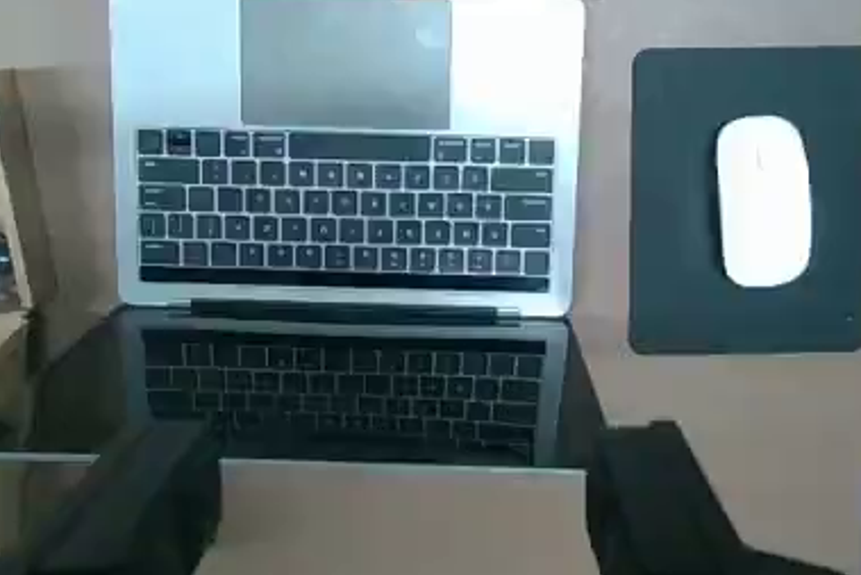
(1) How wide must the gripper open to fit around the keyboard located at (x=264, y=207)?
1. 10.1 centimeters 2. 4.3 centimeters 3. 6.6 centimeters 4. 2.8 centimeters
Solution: 1
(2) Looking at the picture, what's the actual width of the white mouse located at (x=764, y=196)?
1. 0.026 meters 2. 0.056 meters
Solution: 2
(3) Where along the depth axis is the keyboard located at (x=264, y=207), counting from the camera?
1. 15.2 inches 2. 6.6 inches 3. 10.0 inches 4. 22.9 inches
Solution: 4
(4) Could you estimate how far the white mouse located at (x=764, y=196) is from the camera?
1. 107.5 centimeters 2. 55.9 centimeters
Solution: 2
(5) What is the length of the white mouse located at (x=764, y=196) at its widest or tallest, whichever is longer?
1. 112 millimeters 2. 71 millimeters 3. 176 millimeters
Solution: 1
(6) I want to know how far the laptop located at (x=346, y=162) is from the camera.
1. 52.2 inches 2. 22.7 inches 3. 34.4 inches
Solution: 2
